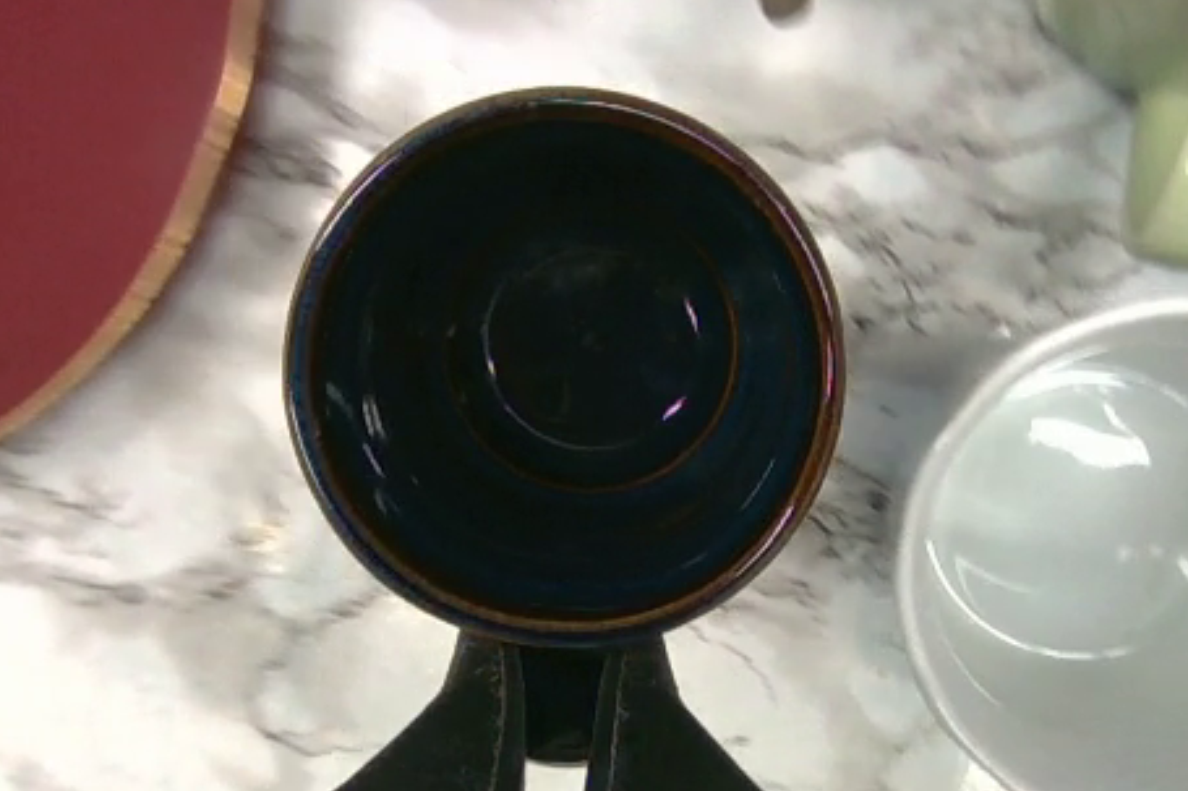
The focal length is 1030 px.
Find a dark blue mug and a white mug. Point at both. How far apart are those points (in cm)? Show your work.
Dark blue mug: pixel (565, 382), depth ≈ 14.1 cm
White mug: pixel (1173, 549), depth ≈ 23.9 cm
Difference across the image ≈ 14.0 cm
Depth difference = 23.9 − 14.1 = 9.8 cm
Distance = √(difference across the image² + depth difference²) = √(14.0² + 9.8²) = 17.1 cm
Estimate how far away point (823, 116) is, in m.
0.25
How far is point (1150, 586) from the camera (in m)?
0.24
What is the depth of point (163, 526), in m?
0.30
